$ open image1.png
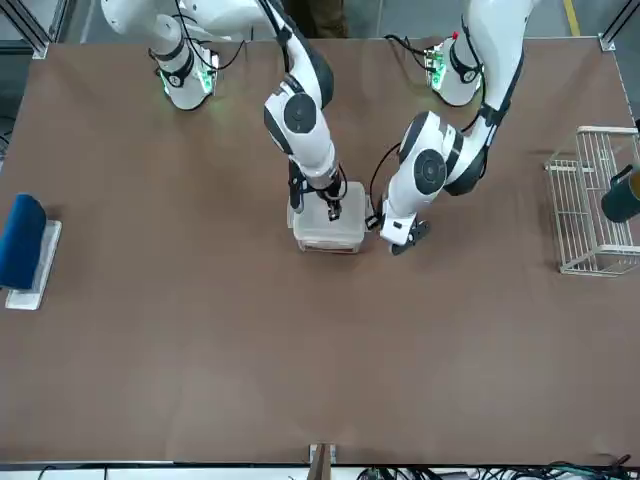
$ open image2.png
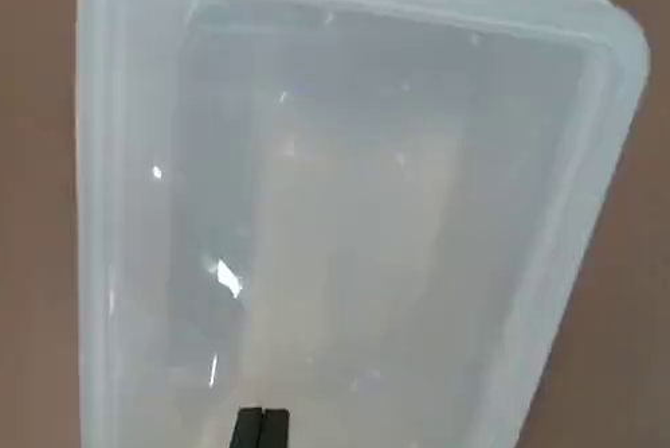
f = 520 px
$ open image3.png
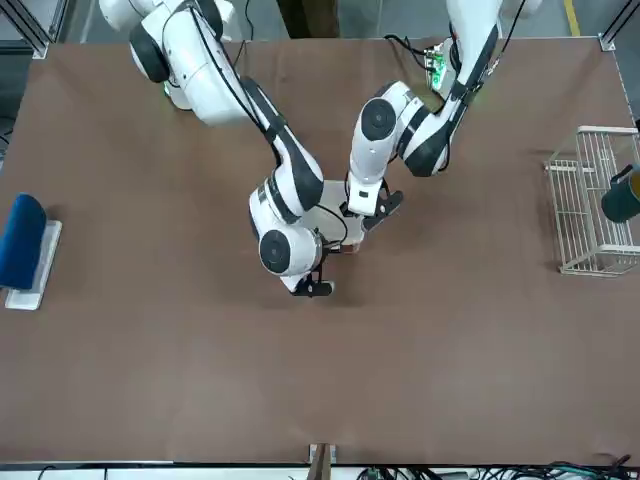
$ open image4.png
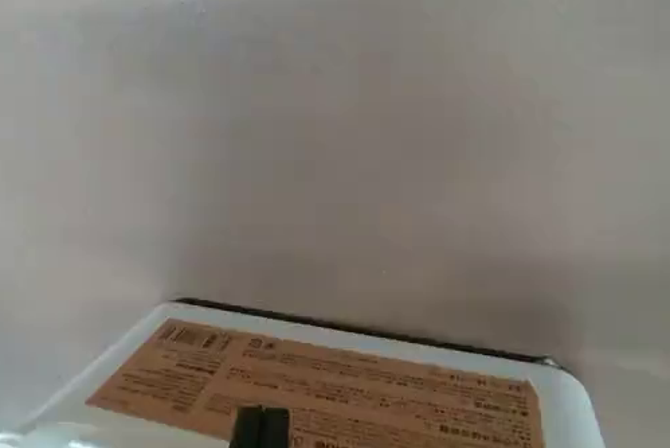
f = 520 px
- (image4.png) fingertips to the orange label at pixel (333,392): 0.042 meters.
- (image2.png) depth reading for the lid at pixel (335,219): 0.263 meters.
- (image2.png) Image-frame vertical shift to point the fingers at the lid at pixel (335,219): Up.
